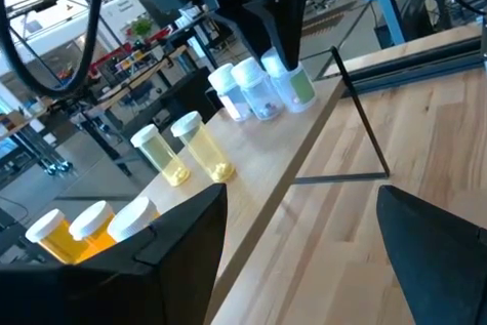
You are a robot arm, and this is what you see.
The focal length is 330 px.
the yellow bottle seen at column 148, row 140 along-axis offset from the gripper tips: 20.4 centimetres.
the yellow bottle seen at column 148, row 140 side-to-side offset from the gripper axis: Left 13.7 centimetres.
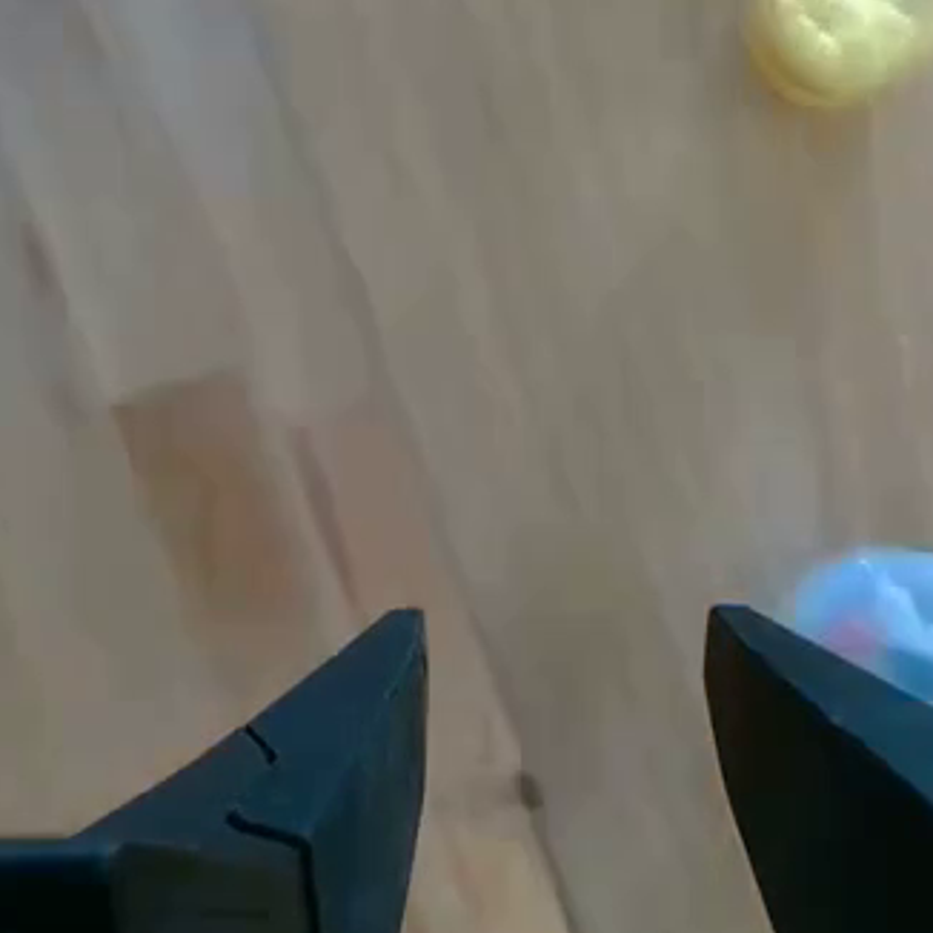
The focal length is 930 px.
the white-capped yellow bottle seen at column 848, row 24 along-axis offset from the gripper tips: 4.1 centimetres.
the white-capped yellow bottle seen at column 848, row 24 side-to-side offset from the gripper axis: Right 3.7 centimetres.
